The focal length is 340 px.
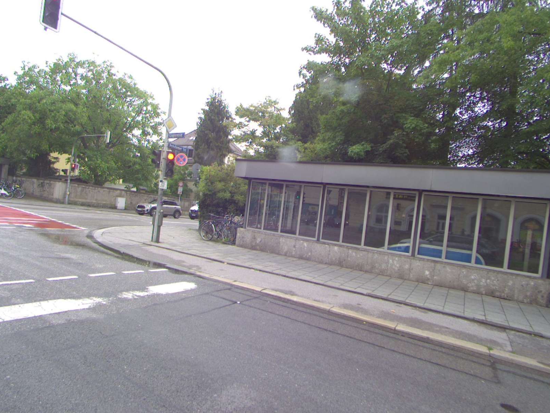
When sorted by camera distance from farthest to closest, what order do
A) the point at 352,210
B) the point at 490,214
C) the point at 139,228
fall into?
the point at 139,228
the point at 352,210
the point at 490,214

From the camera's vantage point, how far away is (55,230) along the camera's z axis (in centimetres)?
1165

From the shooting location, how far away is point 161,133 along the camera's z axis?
1328 inches

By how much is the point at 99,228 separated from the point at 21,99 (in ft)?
62.1

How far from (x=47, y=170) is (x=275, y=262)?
29.6 meters

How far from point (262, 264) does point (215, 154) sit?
132ft

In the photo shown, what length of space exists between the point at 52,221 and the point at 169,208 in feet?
52.5

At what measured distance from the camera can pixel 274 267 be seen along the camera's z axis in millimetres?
9207

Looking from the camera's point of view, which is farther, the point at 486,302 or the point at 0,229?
the point at 0,229

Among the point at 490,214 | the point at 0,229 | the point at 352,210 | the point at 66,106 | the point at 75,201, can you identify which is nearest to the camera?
the point at 0,229

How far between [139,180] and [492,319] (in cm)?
3177

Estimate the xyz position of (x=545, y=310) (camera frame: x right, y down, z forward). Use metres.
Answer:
(6.00, 2.24, 7.70)

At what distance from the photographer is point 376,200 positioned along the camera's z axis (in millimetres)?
13982

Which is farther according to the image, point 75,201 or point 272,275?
point 75,201

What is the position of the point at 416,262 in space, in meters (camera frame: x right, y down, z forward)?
(3.88, 1.47, 9.40)

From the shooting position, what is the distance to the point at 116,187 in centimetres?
3734

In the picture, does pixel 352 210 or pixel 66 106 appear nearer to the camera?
pixel 352 210

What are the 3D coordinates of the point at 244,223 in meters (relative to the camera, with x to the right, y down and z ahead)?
(-1.11, 0.59, 12.46)

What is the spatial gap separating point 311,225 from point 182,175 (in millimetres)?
38584

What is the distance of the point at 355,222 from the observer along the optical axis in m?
14.4

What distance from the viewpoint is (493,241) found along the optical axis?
12.0 metres

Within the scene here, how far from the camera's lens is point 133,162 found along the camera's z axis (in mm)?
31255

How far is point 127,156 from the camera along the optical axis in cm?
3121
